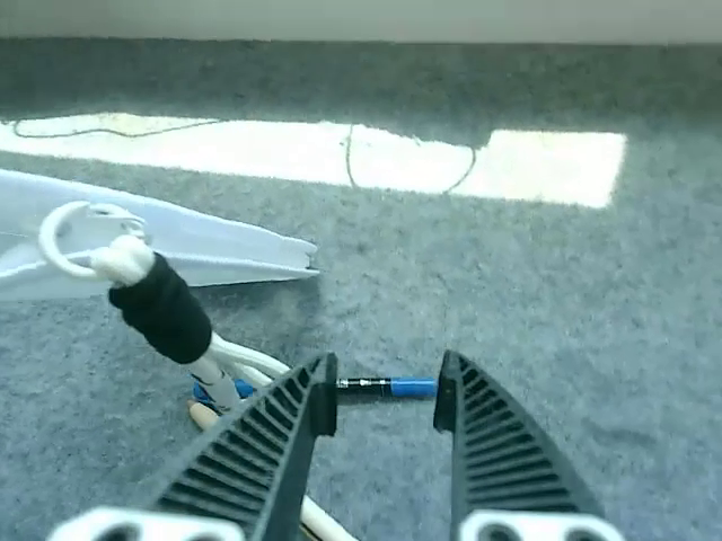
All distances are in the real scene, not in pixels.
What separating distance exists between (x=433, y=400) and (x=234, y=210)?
0.662 feet

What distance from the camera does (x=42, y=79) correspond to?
0.50 metres

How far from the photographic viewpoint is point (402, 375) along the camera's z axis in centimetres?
29.0

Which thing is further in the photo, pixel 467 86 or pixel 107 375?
pixel 467 86

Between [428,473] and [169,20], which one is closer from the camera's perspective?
[428,473]

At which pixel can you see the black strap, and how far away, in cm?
(164, 306), 13.6 cm

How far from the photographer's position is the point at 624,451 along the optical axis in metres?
0.25

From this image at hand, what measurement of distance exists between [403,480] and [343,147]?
247 mm

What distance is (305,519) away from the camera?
0.25m

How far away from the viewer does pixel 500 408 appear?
0.344ft

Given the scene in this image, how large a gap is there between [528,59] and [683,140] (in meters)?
0.14

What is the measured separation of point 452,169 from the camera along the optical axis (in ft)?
1.21

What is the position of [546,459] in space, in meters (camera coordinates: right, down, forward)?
(0.030, 0.033, 0.089)

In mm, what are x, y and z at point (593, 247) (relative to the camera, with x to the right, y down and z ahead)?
(138, -15, 319)

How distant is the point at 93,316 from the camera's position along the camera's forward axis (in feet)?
1.12

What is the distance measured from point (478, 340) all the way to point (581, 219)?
0.11m

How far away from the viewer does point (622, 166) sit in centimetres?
35.1

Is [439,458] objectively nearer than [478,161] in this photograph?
Yes
